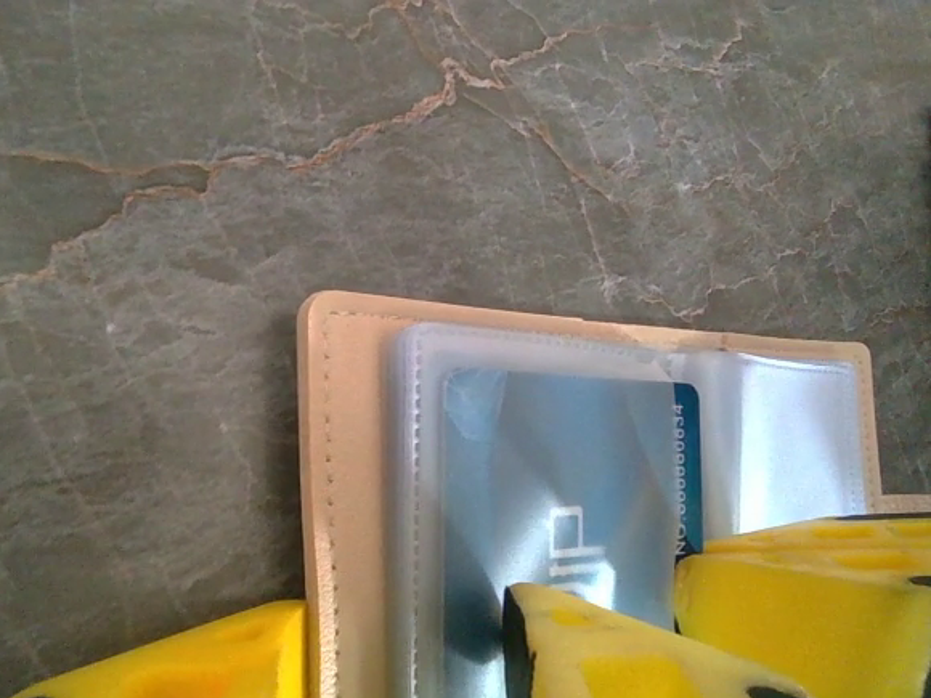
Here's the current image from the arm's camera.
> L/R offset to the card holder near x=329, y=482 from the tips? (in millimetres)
left by 13 mm
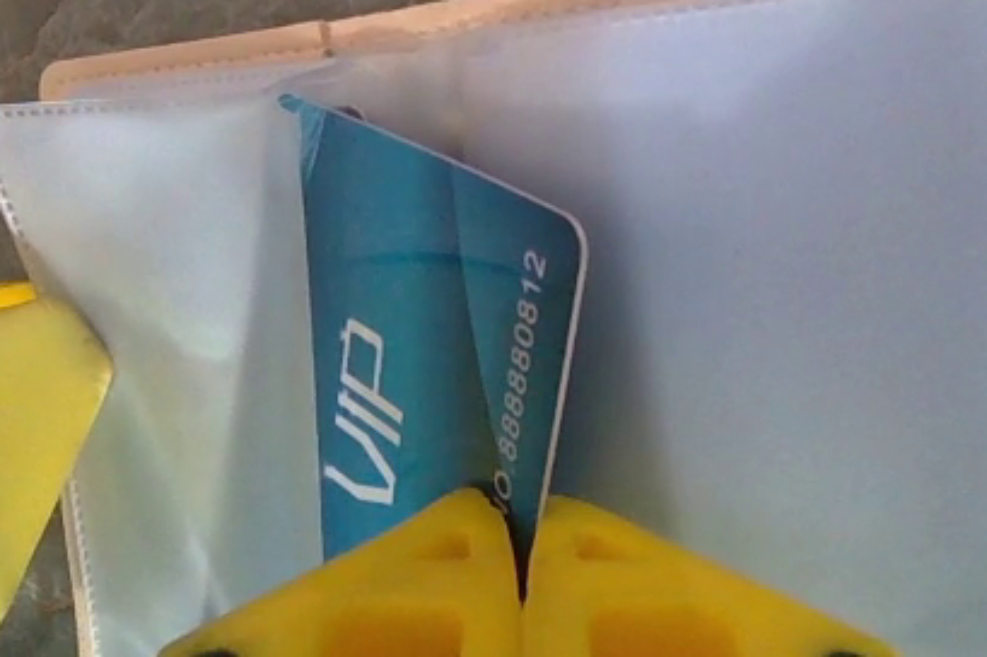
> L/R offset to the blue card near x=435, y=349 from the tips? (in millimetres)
left by 10 mm
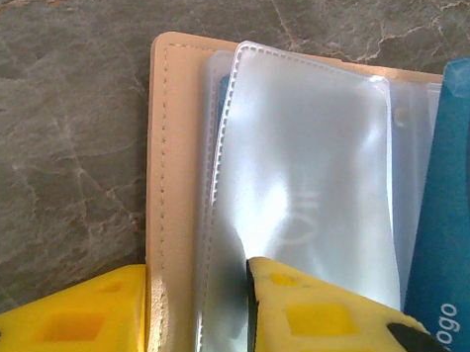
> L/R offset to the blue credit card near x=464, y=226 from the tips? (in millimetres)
right by 69 mm
